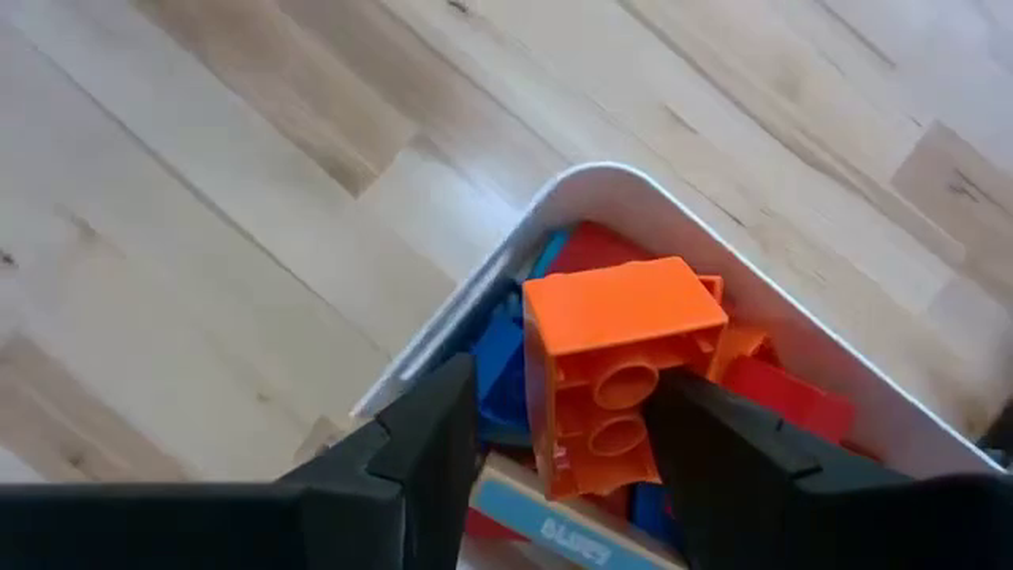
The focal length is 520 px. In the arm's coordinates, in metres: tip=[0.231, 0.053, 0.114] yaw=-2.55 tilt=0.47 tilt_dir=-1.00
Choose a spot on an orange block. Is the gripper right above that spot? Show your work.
Orange block: pixel (624, 322)
Going straight down, the gripper lands at: (565, 375)
Gap right in the image ≈ 0.007 m
Gap up in the image ≈ 0.011 m
Image right, in the arm's axes = (cos(yaw), sin(yaw)) = (cos(-2.55), sin(-2.55)) = (-0.830, -0.558)
Image up, in the arm's axes = (-sin(yaw), cos(yaw)) = (0.558, -0.830)
Move = gap right · image right + gap up · image up = 0.007 · (-0.830, -0.558) + 0.011 · (0.558, -0.830) = (0.000, -0.013) m
New position = tip + move = (0.231, 0.053) + (0.000, -0.013) = (0.231, 0.040) m
Length of the move = √(0.000² + (-0.013)²) = 0.013 m
Lined up (within 0.02 m)? 0.013 < 0.02, so yes
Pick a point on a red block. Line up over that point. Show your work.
Red block: pixel (814, 409)
Going straight down, the gripper lands at: (565, 375)
Gap right in the image ≈ 0.083 m
Gap up in the image ≈ -0.013 m
Image right, in the arm's axes = (cos(yaw), sin(yaw)) = (cos(-2.55), sin(-2.55)) = (-0.830, -0.558)
Image up, in the arm's axes = (-sin(yaw), cos(yaw)) = (0.558, -0.830)
Move = gap right · image right + gap up · image up = 0.083 · (-0.830, -0.558) + (-0.013) · (0.558, -0.830) = (-0.076, -0.036) m
New position = tip + move = (0.231, 0.053) + (-0.076, -0.036) = (0.155, 0.017) m
Length of the move = √((-0.076)² + (-0.036)²) = 0.084 m
Lined up already (within 0.02 m)? 0.084 ≥ 0.02, so no
